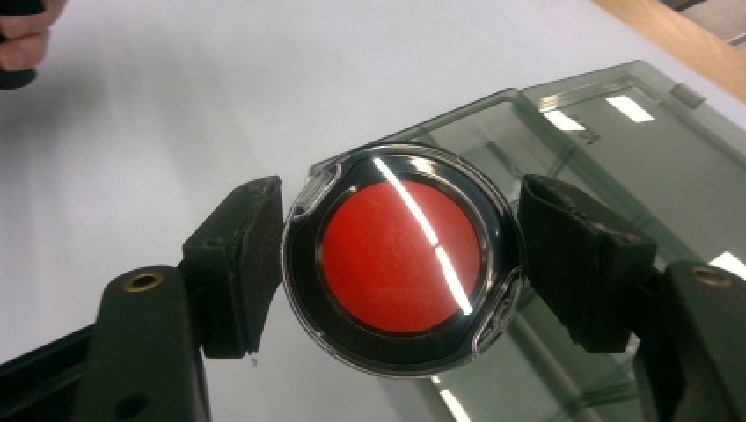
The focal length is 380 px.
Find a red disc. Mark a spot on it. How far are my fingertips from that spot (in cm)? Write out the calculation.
Where the fingertips would meet: at (402, 233), depth ≈ 11.2 cm
Red disc: at (400, 247), depth ≈ 8.7 cm
Ahead = object depth - fingertip depth = 8.7 - 11.2 = -2.5 cm
Right of the fingertips ≈ -0.2 cm
Down from the fingertips ≈ 0.2 cm
Distance = √(ahead² + right² + down²) = √((-2.5)² + (-0.2)² + 0.2²) = 2.5 cm
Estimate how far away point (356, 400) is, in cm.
16.7
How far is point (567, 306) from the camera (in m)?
0.079
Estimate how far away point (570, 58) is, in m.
0.304
